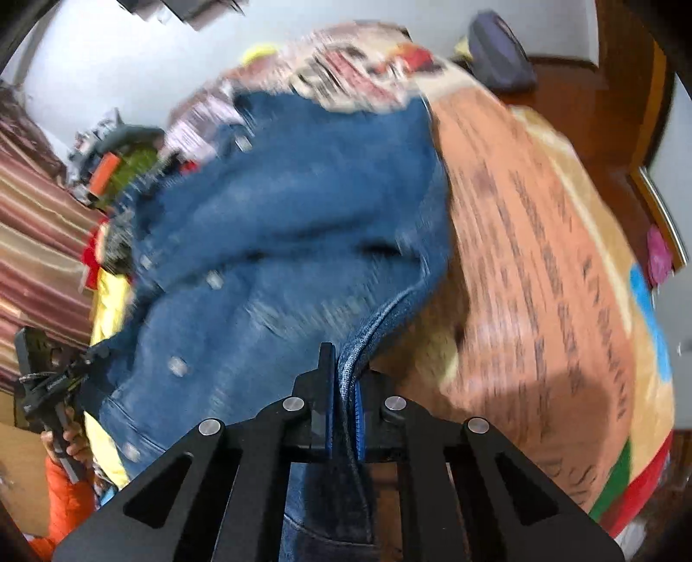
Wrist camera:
What depth would a depth sensor at the camera report for the point at column 227, row 171 in cm?
=> 31.0 centimetres or so.
What is the distance between the camera and the point at column 260, row 378 in cm?
=> The point at column 260, row 378 sits about 17.3 centimetres away.
How far is the point at column 260, row 378 to the point at column 227, row 171 in cm?
=> Roughly 27.2 centimetres.
Which is at a greater distance from the camera, the point at column 538, row 205 or the point at column 177, row 202?
=> The point at column 177, row 202 is the more distant one.
the camera and the point at column 280, row 202 more than 40 centimetres apart? Write 1 for yes and 0 for no.
=> 0
Would you say the point at column 448, row 358 lies more than 40 centimetres from where the camera is? Write 1 for yes and 0 for no.
=> 0
How far away does the point at column 393, row 419 sit from the point where this was shot in cm?
=> The depth is 7.2 centimetres.
distance from the point at column 280, row 202 to the point at column 177, row 202 in cm?
=> 22.7 centimetres
